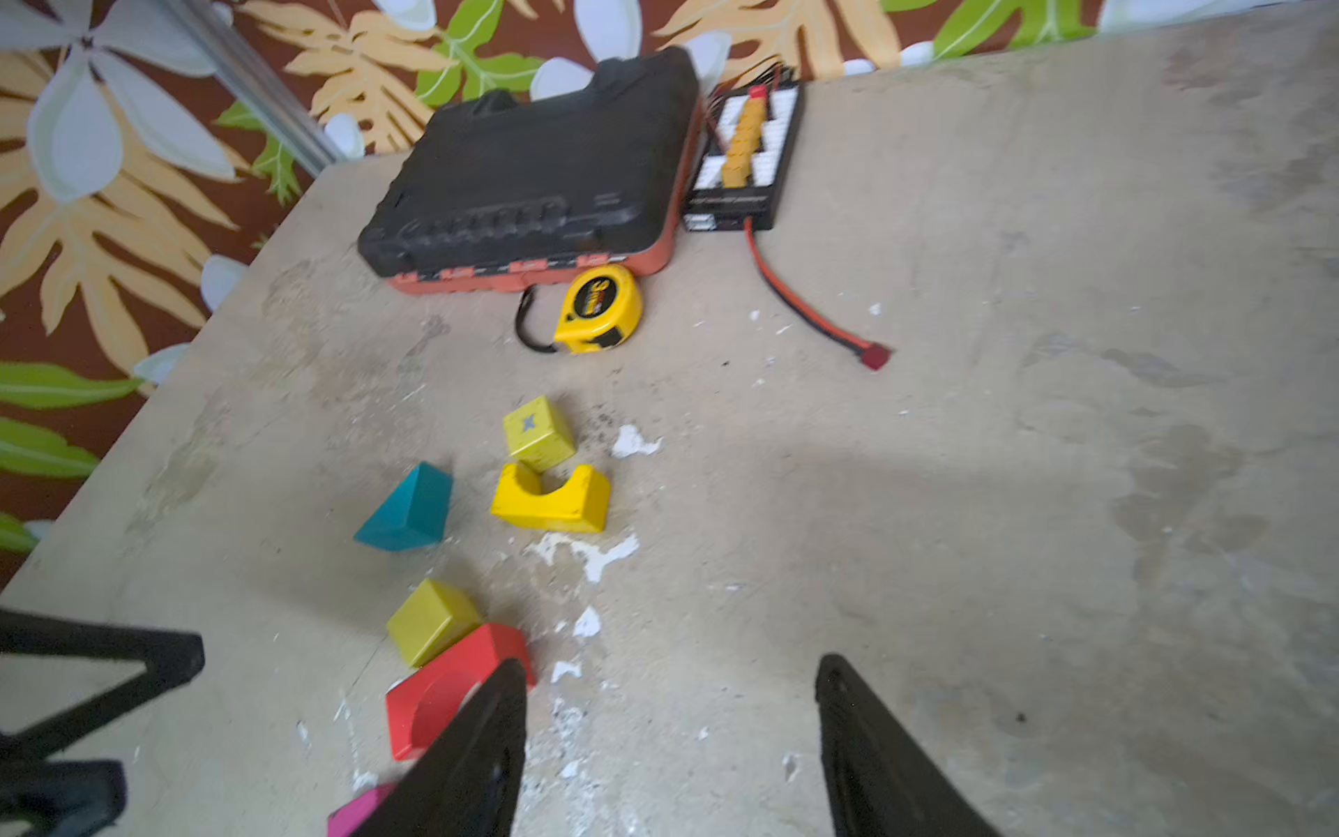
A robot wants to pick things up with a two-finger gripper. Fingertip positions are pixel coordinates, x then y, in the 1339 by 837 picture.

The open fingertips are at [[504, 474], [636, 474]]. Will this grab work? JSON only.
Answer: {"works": true}

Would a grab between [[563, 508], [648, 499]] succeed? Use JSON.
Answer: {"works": false, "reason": "finger_hits_object"}

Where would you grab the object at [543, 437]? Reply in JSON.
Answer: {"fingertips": [[543, 578], [620, 445]]}

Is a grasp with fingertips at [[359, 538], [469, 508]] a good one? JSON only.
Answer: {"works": true}

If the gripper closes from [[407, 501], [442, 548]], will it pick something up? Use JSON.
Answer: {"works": true}

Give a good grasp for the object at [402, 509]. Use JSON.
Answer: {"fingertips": [[359, 564], [473, 481]]}

